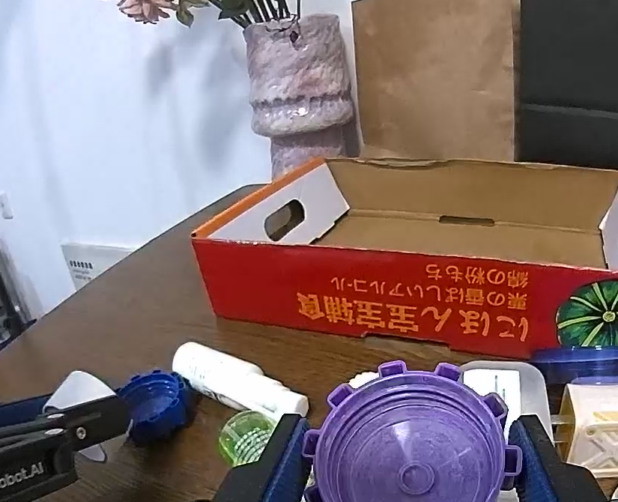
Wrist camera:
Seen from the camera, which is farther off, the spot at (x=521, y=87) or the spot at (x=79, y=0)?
The spot at (x=79, y=0).

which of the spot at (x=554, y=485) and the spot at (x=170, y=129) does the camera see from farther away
The spot at (x=170, y=129).

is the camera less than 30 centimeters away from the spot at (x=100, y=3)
Nope.

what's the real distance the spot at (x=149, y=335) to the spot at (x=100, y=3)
78.7 centimeters.

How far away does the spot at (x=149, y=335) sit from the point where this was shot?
36.2 centimeters.

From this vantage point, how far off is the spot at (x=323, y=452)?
10.6 centimeters.

